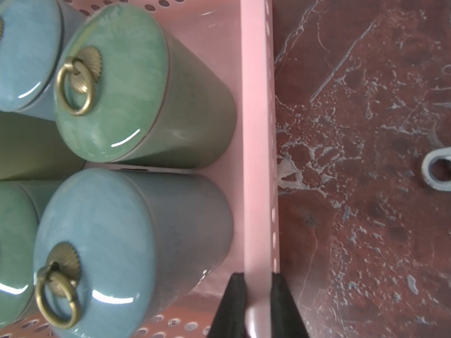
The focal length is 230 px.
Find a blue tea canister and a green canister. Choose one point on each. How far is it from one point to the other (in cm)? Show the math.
Blue tea canister: at (135, 236), depth ≈ 9.8 cm
Green canister: at (146, 107), depth ≈ 10.4 cm
Offset across the image ≈ 5.3 cm
Depth offset = 10.4 - 9.8 = 0.6 cm
Distance = √(offset across the image² + depth offset²) = √(5.3² + 0.6²) = 5.3 cm
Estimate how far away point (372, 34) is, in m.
0.16
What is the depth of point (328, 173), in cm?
15.9
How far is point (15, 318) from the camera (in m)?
0.13
